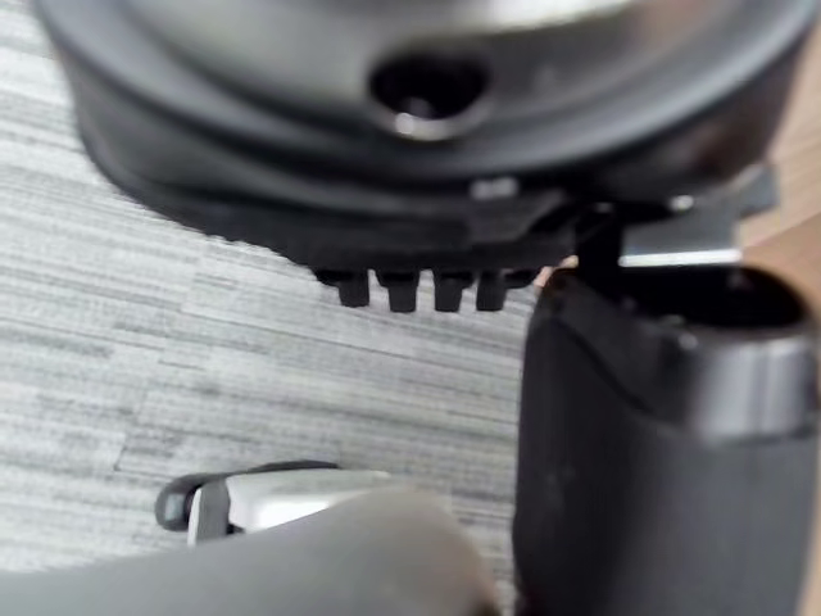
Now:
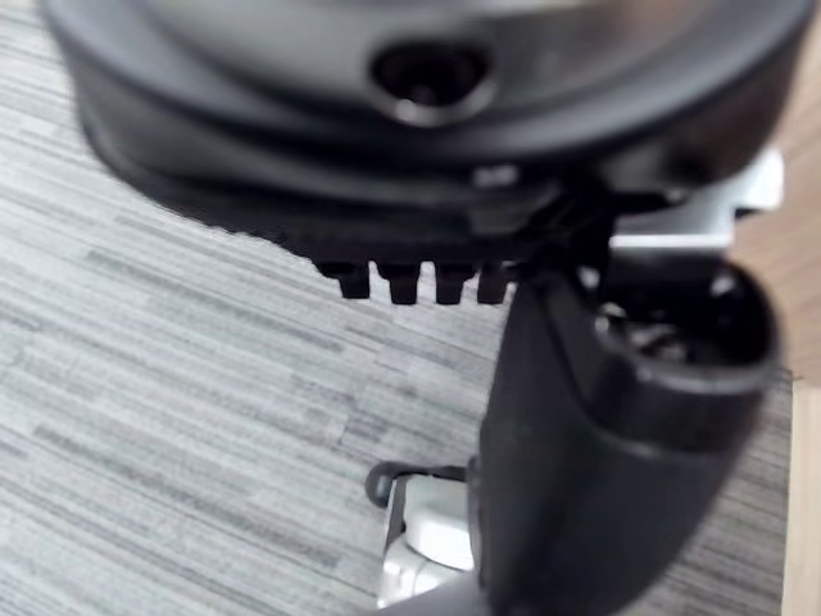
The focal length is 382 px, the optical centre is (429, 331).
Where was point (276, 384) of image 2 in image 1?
[14, 410]
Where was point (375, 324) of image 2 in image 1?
[157, 315]
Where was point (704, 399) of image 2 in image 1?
moved
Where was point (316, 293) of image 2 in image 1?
[66, 286]
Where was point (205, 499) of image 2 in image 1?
out of view
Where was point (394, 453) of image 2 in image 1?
[195, 465]
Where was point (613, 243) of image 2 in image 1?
moved
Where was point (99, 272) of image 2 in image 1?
out of view
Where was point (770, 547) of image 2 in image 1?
hidden
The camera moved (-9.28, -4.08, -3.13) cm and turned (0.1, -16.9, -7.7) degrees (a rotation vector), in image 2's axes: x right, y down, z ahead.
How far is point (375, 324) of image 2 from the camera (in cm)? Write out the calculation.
Same point in image 1: (157, 315)
Lens distortion: small
Corrected for the turn = (157, 315) rotated by (-0.1, 16.9, 7.7) degrees = (304, 294)
Parallax in x = 304 − 375 = -71 px
Pixels from centre = 304 − 429 = -125 px
Depth = (focal length × move right − pixels from centre × move ahead) ÷ parallax = (382 × (-9.28) − (-125) × (-3.13)) ÷ (-71) = (-3544.96 − 391.25) ÷ (-71) = -3936.21 ÷ (-71) = 55.4 cm
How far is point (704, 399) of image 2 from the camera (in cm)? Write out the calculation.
Same point in image 1: it moved, so can't triangulate
Depth ≈ 4.6 cm
